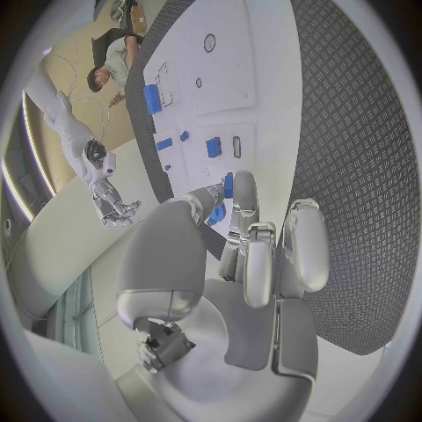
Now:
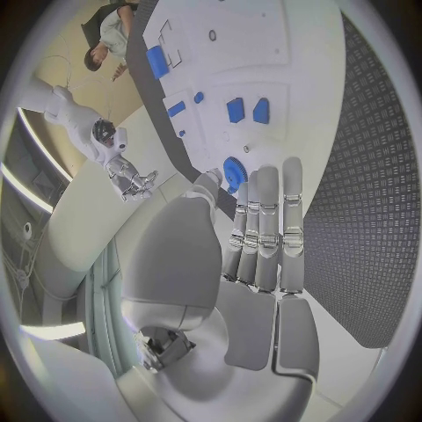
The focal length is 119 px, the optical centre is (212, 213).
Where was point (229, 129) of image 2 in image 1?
[209, 165]
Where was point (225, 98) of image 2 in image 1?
[206, 137]
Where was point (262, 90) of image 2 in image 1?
[235, 130]
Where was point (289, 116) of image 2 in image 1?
[257, 150]
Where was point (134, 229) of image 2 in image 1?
[112, 260]
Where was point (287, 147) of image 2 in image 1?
[256, 177]
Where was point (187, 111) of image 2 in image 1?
[174, 147]
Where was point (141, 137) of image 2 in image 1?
[129, 168]
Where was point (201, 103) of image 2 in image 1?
[186, 141]
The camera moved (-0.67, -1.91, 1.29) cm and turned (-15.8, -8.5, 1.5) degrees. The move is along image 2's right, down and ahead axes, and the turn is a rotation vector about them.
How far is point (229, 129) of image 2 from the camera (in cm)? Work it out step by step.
Match in image 1: (209, 165)
Lens distortion: too large to triangulate
Depth by eye ≈ 17.7 cm
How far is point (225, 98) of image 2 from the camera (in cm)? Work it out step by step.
Match in image 1: (206, 137)
Lens distortion: too large to triangulate
Depth by eye ≈ 13.6 cm
